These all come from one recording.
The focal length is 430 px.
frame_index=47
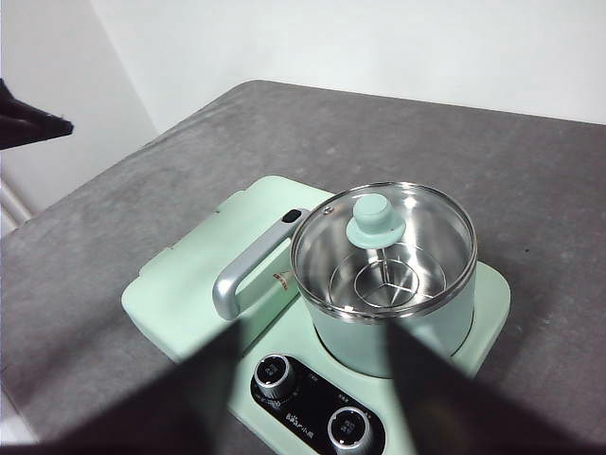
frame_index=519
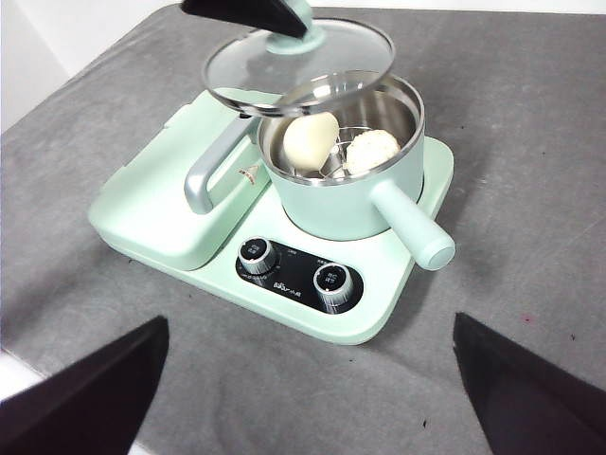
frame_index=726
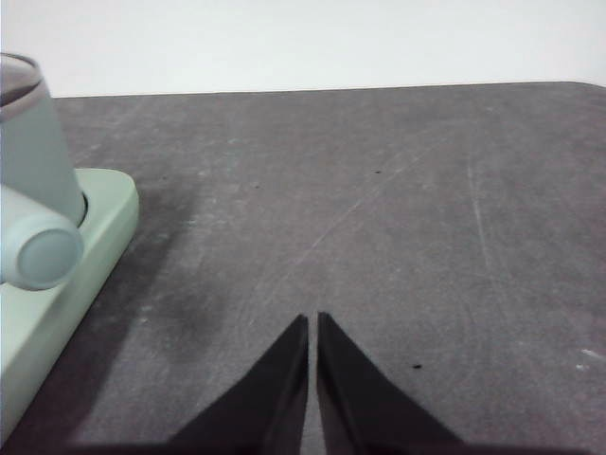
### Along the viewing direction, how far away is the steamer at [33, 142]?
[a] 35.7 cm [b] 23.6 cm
[b] 23.6 cm

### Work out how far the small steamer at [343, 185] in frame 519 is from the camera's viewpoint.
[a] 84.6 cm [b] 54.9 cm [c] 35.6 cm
[c] 35.6 cm

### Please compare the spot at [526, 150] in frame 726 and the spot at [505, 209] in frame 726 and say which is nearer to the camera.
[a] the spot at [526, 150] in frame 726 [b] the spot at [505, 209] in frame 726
[b] the spot at [505, 209] in frame 726

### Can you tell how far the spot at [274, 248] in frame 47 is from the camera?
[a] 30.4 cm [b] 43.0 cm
[b] 43.0 cm

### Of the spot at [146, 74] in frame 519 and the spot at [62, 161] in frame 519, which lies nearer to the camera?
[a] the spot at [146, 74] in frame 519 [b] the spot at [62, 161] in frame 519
[b] the spot at [62, 161] in frame 519

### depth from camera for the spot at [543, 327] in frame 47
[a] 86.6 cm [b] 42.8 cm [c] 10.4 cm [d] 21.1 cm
[b] 42.8 cm

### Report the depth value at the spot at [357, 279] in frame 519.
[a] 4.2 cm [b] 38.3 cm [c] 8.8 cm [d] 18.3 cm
[b] 38.3 cm

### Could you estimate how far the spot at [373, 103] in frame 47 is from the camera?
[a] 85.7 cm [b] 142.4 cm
[a] 85.7 cm

